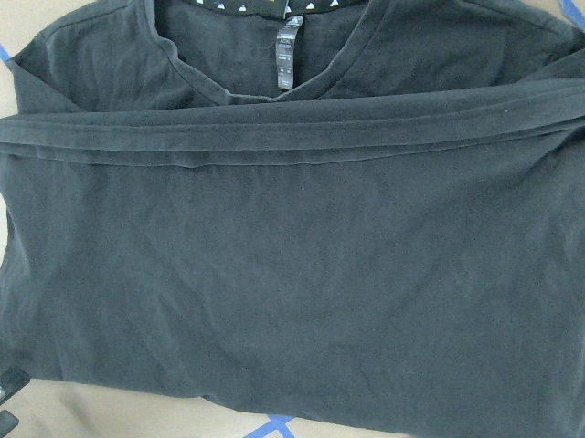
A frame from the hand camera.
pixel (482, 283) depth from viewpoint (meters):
0.334
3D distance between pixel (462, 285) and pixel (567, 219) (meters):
0.091
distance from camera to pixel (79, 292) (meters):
0.426
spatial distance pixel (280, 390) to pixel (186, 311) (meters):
0.113
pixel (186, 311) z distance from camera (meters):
0.399
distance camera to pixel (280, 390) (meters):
0.385
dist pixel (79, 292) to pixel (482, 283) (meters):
0.378
